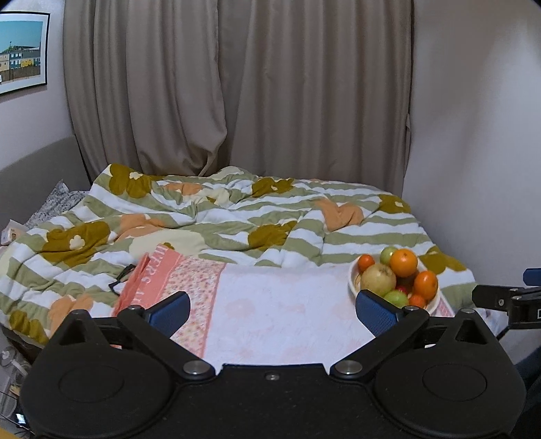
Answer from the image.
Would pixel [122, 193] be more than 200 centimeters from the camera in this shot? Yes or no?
no
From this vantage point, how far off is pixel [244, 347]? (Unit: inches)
about 14.7 inches
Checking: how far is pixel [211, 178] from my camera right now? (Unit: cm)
about 140.6 centimeters
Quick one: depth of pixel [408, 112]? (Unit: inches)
about 51.3 inches
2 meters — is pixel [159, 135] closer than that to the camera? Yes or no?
yes
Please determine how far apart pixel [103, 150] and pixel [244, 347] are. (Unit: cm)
about 163.8 centimeters
